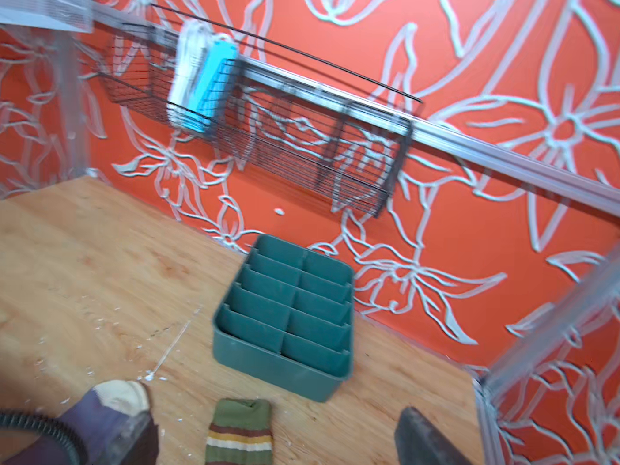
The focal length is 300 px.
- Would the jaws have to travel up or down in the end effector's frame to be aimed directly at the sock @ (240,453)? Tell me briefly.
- Go down.
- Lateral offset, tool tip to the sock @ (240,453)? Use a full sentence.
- The lateral offset of the sock @ (240,453) from the gripper fingertips is 4.8 centimeters to the left.
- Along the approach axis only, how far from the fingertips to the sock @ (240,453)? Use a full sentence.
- Projected onto the approach axis, the distance from the fingertips to the sock @ (240,453) comes to 18.3 centimeters.
